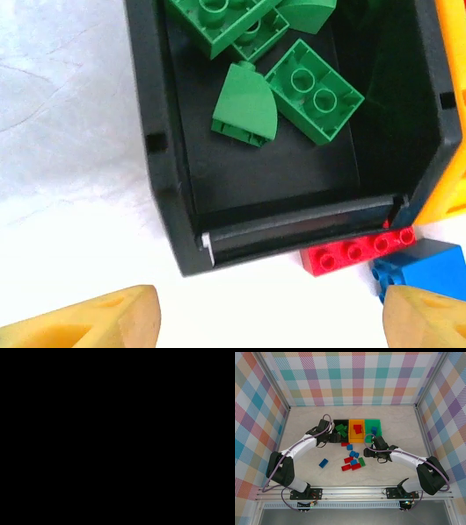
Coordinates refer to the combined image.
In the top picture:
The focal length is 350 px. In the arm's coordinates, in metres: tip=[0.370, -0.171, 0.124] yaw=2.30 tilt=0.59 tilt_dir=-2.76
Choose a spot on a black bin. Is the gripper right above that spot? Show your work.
Black bin: at (161, 138)
Where the gripper would land: (237, 265)
Offset right in the image: about -0.032 m
Offset up in the image: about 0.050 m
Image right, in the arm's axes = (cos(yaw), sin(yaw)) = (cos(2.30), sin(2.30)) = (-0.666, 0.746)
Image up, in the arm's axes = (-sin(yaw), cos(yaw)) = (-0.746, -0.666)
Move = offset right * image right + offset up * image up = -0.032 * (-0.666, 0.746) + 0.050 * (-0.746, -0.666) = (-0.016, -0.057) m
Target = tip + move = (0.370, -0.171) + (-0.016, -0.057) = (0.354, -0.228) m
Length of the move = sqrt((-0.016)^2 + (-0.057)^2) = 0.059 m
Lined up (within 0.02 m)? 0.059 >= 0.02, so no
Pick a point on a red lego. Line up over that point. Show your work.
Red lego: at (358, 251)
Where the gripper would land: (237, 265)
Offset right in the image: about 0.067 m
Offset up in the image: about 0.003 m
Image right, in the arm's axes = (cos(yaw), sin(yaw)) = (cos(2.30), sin(2.30)) = (-0.666, 0.746)
Image up, in the arm's axes = (-sin(yaw), cos(yaw)) = (-0.746, -0.666)
Move = offset right * image right + offset up * image up = 0.067 * (-0.666, 0.746) + 0.003 * (-0.746, -0.666) = (-0.047, 0.048) m
Target = tip + move = (0.370, -0.171) + (-0.047, 0.048) = (0.323, -0.123) m
Length of the move = sqrt((-0.047)^2 + 0.048^2) = 0.067 m
Lined up before moving (within 0.02 m)? 0.067 >= 0.02, so no
